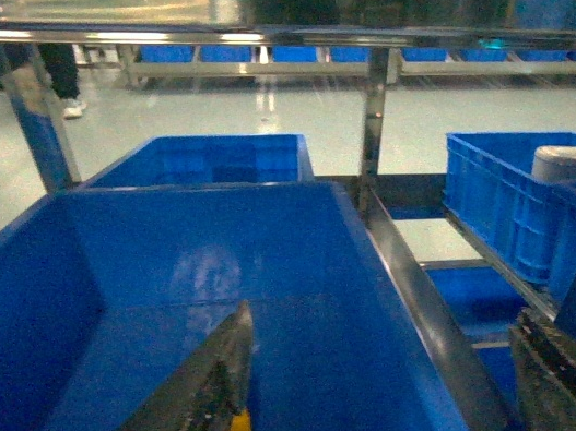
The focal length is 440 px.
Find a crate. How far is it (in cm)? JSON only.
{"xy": [168, 160], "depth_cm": 97.5}
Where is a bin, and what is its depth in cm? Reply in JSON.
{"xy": [348, 400], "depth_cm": 45.4}
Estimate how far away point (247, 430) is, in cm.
38.7
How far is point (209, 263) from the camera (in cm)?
58.8
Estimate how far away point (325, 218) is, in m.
0.577
